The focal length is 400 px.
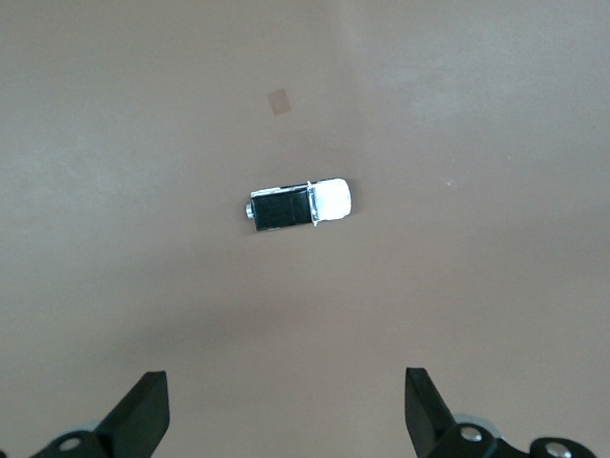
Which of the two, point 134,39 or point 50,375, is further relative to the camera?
point 50,375

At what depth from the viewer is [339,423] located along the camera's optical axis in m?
0.59

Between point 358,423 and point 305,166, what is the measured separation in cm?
38.0

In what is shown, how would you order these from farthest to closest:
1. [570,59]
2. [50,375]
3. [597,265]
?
[50,375] → [597,265] → [570,59]

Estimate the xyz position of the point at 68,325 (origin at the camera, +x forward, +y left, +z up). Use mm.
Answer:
(580, 338, -138)

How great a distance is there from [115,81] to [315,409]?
528 millimetres

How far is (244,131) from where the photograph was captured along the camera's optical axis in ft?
1.72

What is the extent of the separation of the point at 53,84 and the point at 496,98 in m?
0.57

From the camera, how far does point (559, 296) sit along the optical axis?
54.3 centimetres

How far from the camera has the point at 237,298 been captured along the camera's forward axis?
0.56 m

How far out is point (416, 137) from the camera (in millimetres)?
517

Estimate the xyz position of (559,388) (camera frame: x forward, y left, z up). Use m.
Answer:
(0.565, -0.366, -0.230)

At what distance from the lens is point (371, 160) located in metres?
0.52

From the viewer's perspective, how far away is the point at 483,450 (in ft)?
0.32

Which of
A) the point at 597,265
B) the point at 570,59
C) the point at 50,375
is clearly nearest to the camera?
the point at 570,59

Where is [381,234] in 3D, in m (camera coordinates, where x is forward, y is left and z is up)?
(0.540, -0.103, -0.007)

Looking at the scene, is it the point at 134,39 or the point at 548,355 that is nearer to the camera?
the point at 134,39

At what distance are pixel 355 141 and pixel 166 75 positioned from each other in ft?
0.84

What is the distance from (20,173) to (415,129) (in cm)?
53.0

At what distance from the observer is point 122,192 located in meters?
0.55

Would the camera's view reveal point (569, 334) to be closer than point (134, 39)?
No

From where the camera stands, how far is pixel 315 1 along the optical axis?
494 millimetres

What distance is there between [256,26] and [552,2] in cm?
36.6
